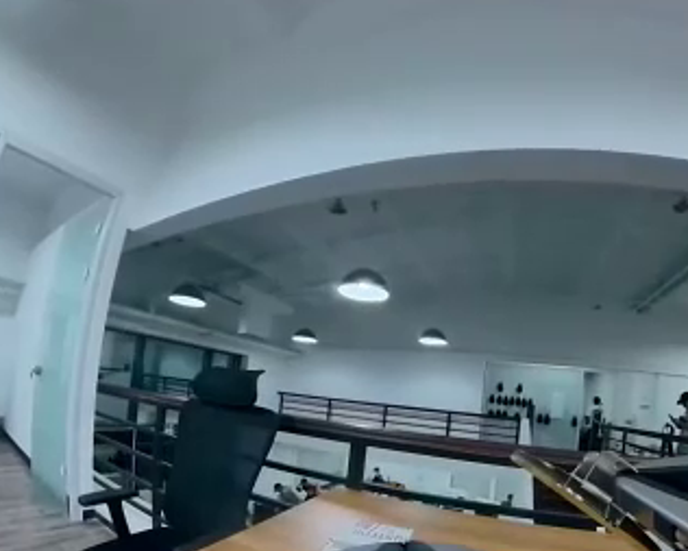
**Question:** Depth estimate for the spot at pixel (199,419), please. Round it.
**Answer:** roughly 140 centimeters

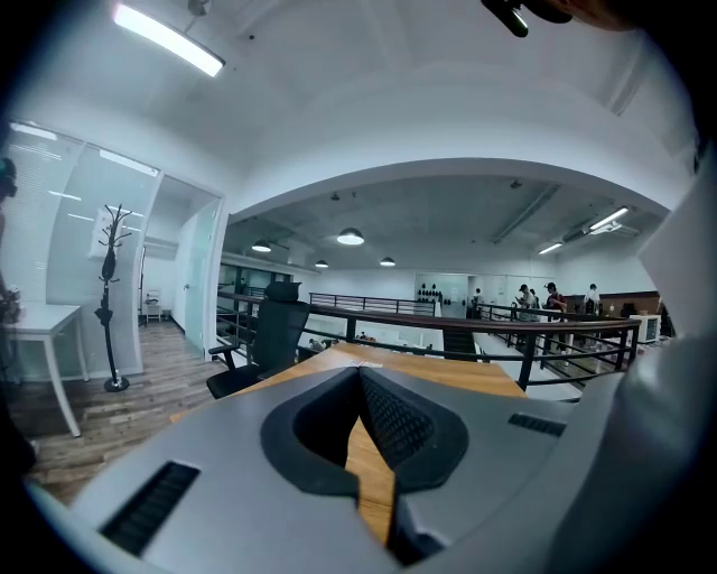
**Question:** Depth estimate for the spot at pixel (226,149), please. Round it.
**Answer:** roughly 200 centimeters

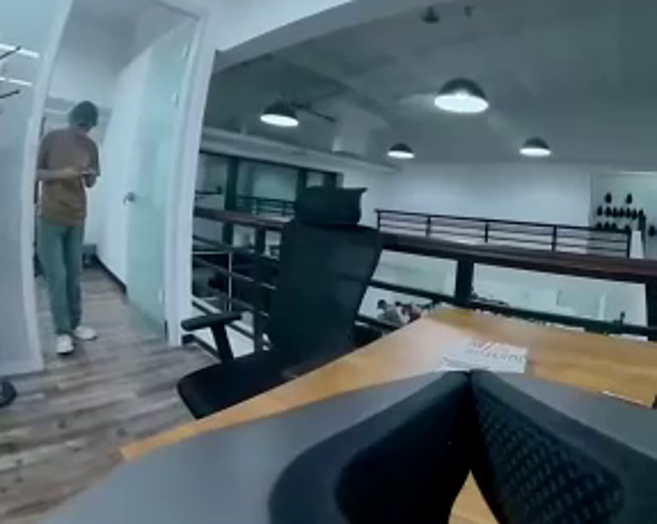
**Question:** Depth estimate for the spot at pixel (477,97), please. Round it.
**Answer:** roughly 305 centimeters

